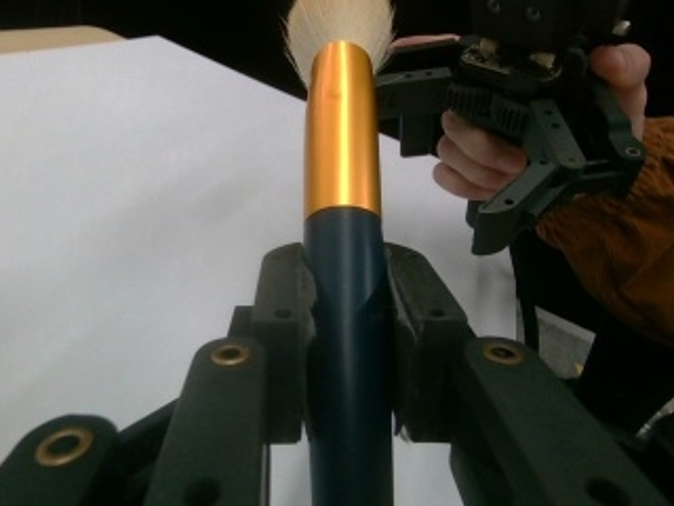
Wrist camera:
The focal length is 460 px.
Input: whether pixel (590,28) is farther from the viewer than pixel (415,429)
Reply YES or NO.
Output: YES
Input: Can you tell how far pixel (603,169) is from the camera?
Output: 7.3 inches
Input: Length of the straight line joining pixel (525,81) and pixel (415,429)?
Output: 7.4 inches
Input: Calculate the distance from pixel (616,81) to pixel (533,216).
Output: 3.3 inches
